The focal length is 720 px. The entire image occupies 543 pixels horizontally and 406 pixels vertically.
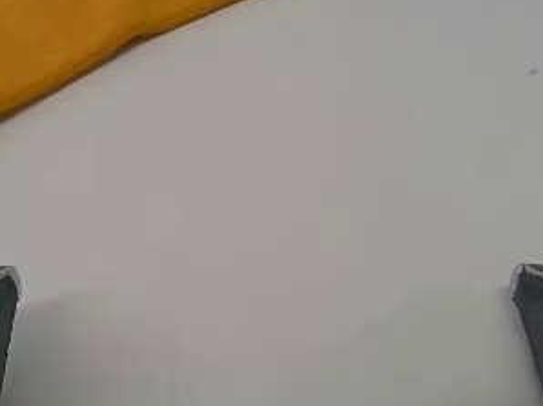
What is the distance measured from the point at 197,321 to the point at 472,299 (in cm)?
4.0

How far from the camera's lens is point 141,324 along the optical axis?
0.106 meters

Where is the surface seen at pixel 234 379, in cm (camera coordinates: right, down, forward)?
(-0.5, 2.4, 10.0)

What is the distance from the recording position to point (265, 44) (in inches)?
5.97

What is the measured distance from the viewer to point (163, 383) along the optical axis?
99 mm

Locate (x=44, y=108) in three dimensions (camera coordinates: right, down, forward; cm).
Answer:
(-4.5, -1.9, 14.1)

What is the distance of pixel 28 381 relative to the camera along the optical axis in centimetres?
9.9

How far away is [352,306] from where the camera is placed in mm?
107

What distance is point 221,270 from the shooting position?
112 millimetres

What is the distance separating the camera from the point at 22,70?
145 mm

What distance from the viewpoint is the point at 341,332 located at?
0.342 feet

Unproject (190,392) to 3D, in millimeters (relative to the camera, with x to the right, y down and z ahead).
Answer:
(-11, 26, 98)

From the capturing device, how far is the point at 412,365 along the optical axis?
3.97 inches

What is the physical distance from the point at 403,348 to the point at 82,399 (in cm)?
4.5
